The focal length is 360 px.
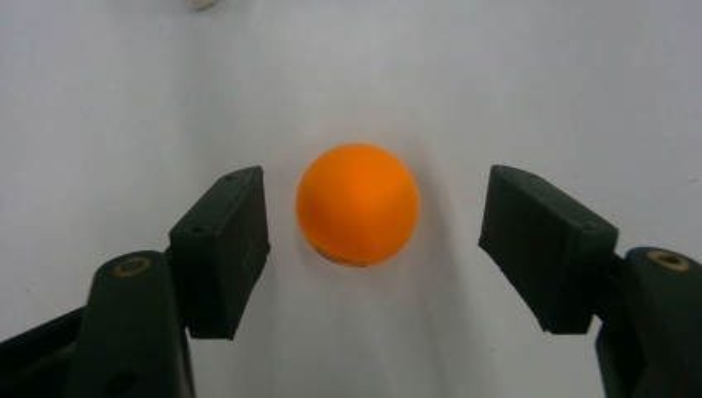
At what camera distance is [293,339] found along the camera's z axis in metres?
0.14

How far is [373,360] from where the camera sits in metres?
0.13

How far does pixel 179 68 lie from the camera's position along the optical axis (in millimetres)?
145

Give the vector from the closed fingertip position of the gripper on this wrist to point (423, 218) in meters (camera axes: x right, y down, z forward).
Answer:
(0.019, 0.001, 0.026)

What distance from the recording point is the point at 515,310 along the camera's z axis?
0.14 metres

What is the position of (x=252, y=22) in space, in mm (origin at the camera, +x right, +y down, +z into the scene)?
(-40, -72, 146)

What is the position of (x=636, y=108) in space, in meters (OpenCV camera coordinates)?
(0.113, -0.035, 0.141)

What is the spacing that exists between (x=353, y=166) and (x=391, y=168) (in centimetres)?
1.1

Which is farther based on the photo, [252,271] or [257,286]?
[257,286]

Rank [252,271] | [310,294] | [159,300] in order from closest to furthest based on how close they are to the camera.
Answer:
[159,300] < [252,271] < [310,294]

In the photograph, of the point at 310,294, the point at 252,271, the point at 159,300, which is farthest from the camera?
the point at 310,294

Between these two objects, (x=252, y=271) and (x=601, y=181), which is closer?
(x=252, y=271)

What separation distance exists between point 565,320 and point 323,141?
0.10m

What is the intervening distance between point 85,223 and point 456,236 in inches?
5.69

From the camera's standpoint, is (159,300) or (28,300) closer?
(159,300)

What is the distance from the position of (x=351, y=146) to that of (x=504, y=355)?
3.80 inches

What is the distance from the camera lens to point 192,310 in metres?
0.07

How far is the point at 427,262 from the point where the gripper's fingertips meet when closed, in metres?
0.04

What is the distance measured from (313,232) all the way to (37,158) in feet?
0.40

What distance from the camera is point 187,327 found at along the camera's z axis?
7.4 cm

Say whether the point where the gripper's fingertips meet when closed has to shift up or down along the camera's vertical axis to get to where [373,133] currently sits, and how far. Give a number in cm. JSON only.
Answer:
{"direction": "up", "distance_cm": 3.2}

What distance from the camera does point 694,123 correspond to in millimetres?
140

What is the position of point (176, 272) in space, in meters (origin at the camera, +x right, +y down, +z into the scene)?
(-0.034, 0.015, 0.070)

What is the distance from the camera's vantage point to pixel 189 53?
0.476ft

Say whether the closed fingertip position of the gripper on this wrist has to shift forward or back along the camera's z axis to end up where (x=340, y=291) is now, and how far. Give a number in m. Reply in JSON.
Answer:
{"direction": "forward", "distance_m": 0.024}

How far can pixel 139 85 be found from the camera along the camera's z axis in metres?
0.14

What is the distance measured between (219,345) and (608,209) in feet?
0.52
